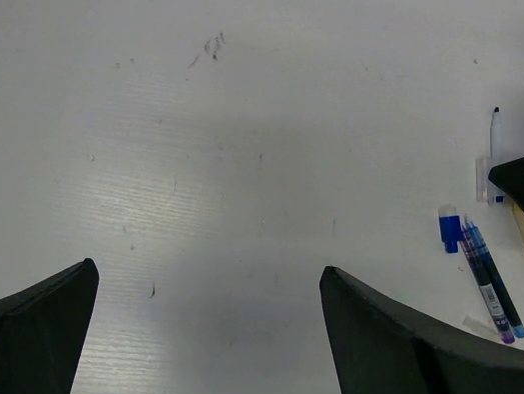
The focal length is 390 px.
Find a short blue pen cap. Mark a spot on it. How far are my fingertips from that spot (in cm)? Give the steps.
Where the fingertips would meet: at (208, 273), depth ≈ 14.9 cm
Short blue pen cap: at (448, 218), depth ≈ 35.5 cm
Ahead = object depth − fingertip depth = 35.5 − 14.9 = 20.6 cm
Right of the fingertips ≈ 21.1 cm
Down from the fingertips ≈ -2.5 cm
Straight-line distance = √(ahead² + right² + down²) = √(20.6² + 21.1² + (-2.5)²) = 29.6 cm
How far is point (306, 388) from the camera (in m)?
0.337
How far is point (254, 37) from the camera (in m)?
0.343
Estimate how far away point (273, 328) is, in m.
0.336
